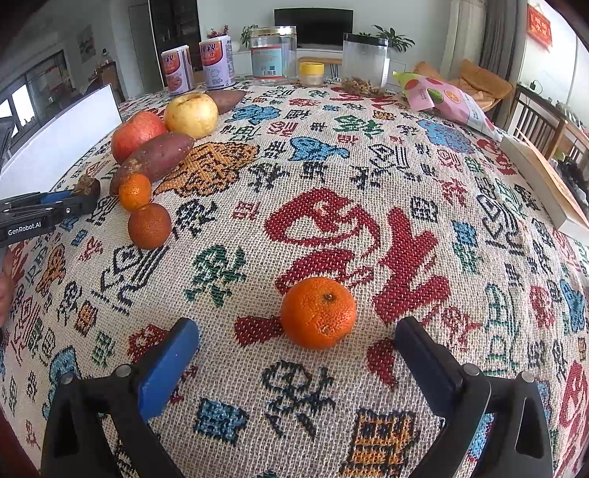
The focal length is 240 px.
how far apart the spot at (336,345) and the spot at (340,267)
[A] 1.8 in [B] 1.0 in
A
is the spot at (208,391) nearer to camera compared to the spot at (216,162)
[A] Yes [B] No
A
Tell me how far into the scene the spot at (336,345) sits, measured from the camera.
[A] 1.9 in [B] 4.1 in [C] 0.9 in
B
